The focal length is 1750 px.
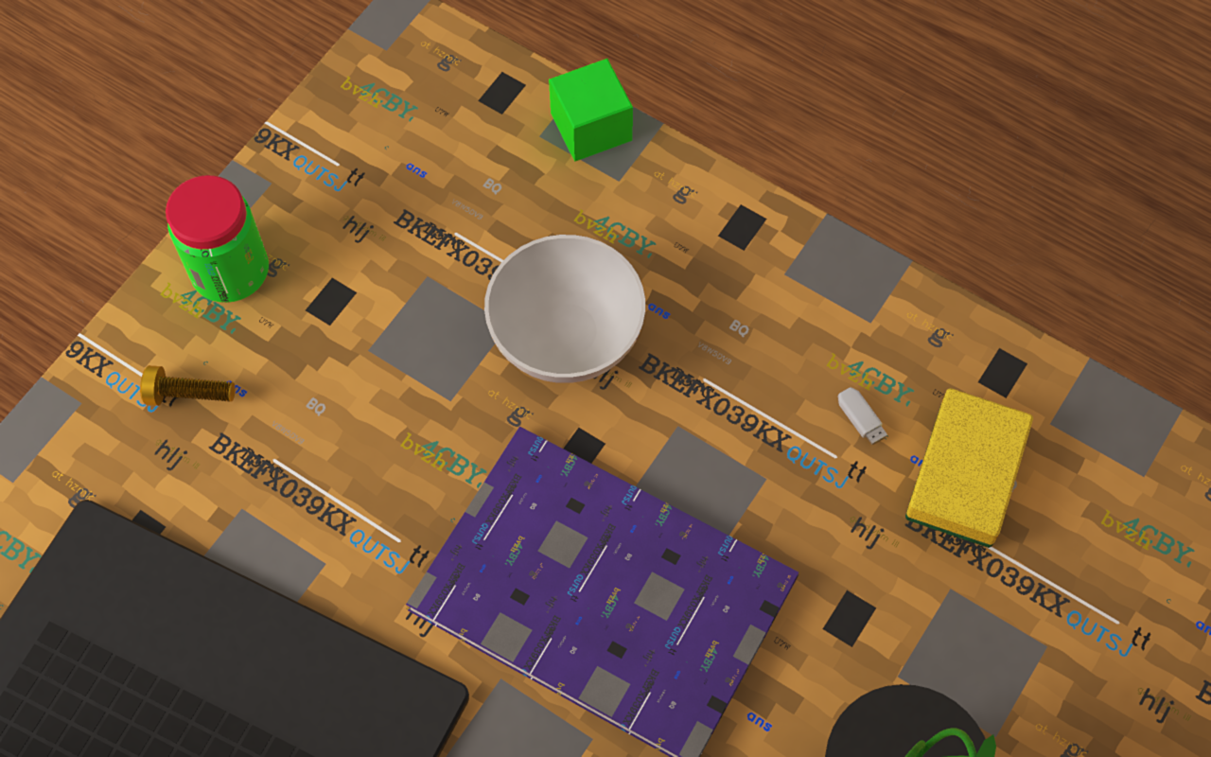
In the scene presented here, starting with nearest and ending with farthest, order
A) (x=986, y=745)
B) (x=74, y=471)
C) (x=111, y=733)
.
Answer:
(x=986, y=745), (x=111, y=733), (x=74, y=471)

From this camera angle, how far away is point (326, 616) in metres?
1.26

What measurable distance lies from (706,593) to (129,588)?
1.378ft

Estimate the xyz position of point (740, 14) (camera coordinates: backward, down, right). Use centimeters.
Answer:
(-248.8, -51.9, 19.2)

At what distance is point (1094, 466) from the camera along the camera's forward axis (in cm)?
132.2

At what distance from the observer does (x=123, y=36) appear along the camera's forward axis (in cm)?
247.6

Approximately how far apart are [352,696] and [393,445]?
200mm

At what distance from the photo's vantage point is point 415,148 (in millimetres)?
1446

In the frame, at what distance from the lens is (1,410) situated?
2229mm

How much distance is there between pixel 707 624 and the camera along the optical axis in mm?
1255

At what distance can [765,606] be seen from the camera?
1261 mm

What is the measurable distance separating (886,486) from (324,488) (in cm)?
42.5

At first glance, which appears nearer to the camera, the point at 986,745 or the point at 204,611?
the point at 986,745

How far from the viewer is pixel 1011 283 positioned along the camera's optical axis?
90.62 inches

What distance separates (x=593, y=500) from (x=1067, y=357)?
39.0 centimetres

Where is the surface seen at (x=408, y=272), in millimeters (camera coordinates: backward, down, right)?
(-1396, -85, -158)
